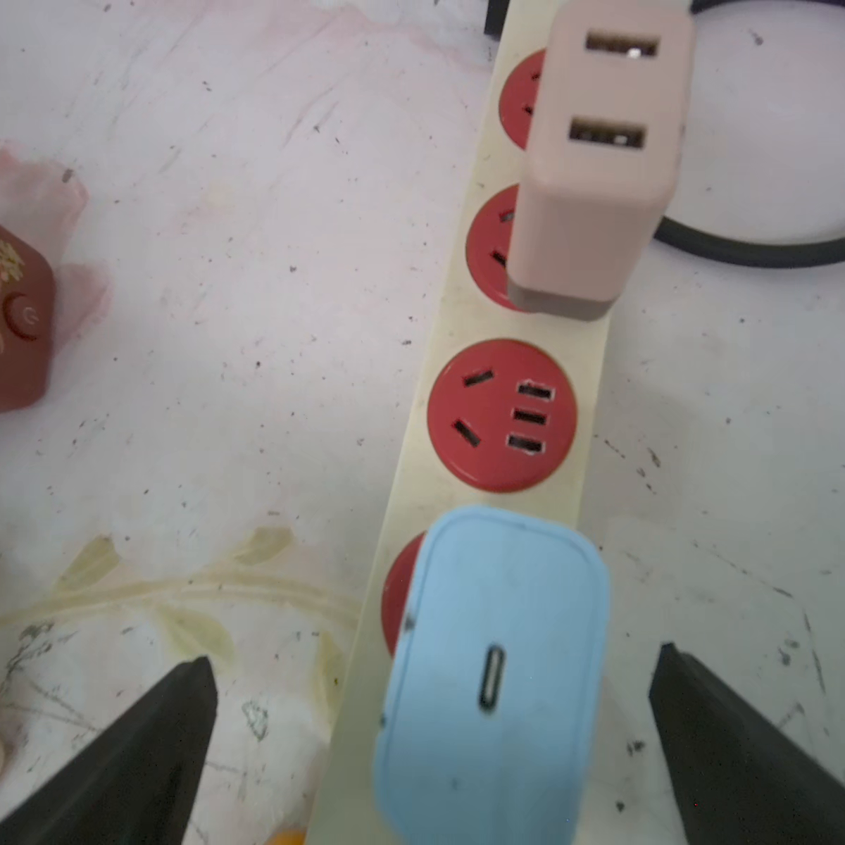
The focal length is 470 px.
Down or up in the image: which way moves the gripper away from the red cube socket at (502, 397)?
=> down
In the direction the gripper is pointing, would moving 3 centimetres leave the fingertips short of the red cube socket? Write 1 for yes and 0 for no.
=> 1
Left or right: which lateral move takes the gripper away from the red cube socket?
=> left
